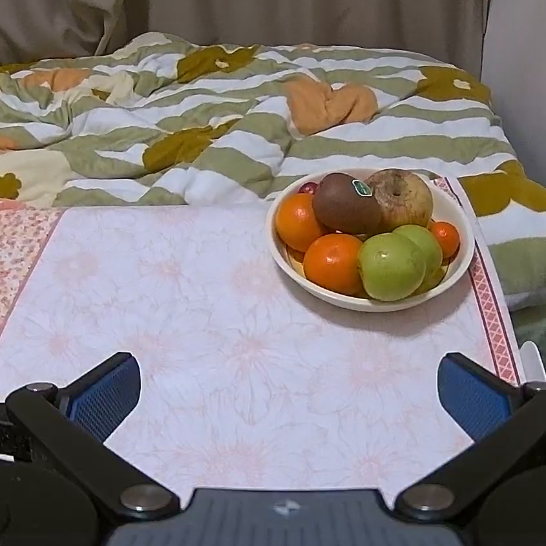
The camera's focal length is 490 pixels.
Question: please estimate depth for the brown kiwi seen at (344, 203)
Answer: 41.1 cm

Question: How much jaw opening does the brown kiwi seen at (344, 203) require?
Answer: 6.4 cm

